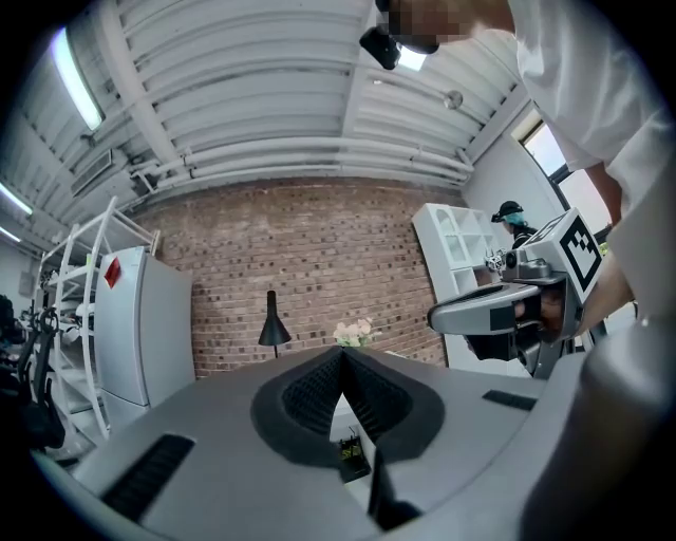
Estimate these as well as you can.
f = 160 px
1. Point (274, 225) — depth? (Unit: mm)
~1348mm
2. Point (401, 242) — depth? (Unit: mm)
~1528mm
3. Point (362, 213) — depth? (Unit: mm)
~1556mm
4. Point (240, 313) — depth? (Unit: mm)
~1077mm
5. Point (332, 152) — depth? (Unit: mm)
~1406mm
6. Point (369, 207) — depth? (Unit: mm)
~1598mm
